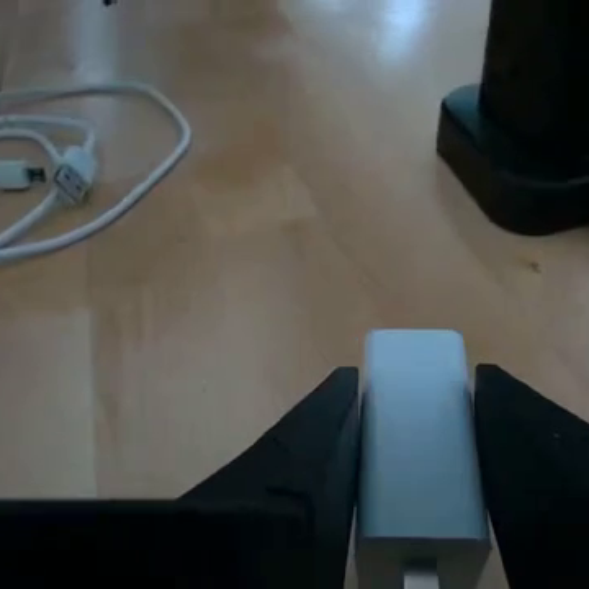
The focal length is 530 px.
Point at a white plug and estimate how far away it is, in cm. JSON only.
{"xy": [76, 166], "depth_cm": 21.7}
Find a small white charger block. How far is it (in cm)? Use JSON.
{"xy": [421, 509], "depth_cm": 8.1}
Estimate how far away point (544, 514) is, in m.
0.069
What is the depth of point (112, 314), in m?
0.173
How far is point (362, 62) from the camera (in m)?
0.301
